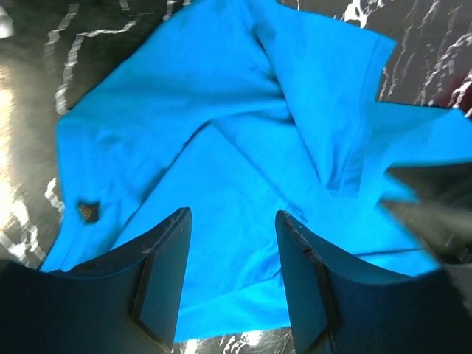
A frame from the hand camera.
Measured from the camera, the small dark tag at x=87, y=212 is 21.2 cm away.
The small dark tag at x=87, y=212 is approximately 1.4 cm in width.
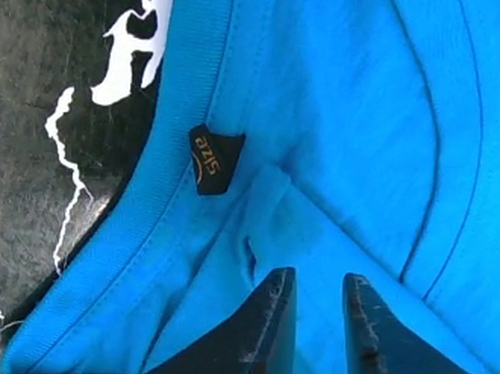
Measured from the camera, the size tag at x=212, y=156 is 15.0 cm away.
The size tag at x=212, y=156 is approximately 1.2 cm in width.
